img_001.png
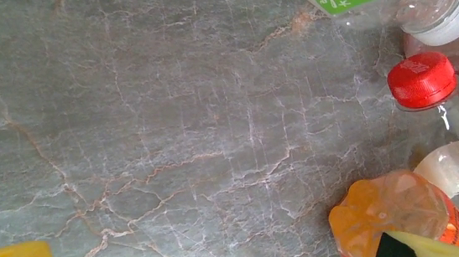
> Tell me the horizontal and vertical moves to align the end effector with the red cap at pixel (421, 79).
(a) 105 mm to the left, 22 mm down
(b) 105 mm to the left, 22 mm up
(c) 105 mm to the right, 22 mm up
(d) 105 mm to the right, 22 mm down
(c) 105 mm to the right, 22 mm up
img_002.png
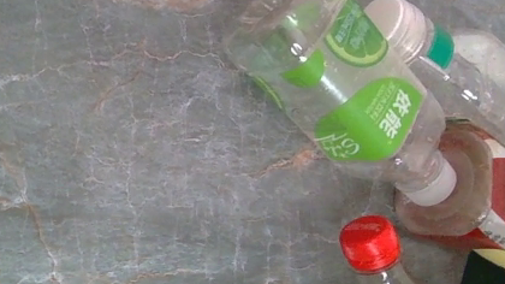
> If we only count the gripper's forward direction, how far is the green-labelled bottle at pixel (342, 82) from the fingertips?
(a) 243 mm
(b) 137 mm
(b) 137 mm
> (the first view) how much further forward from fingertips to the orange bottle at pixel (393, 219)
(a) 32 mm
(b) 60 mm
(b) 60 mm
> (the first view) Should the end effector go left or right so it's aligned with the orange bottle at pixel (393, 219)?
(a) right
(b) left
(a) right
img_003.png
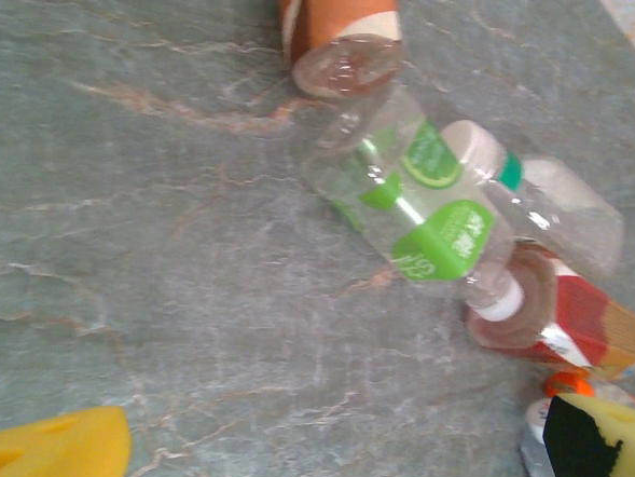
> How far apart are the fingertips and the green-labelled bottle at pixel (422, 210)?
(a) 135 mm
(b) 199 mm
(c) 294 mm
(a) 135 mm
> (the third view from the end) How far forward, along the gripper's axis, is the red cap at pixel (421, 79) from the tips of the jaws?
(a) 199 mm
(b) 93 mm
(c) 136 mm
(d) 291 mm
(b) 93 mm
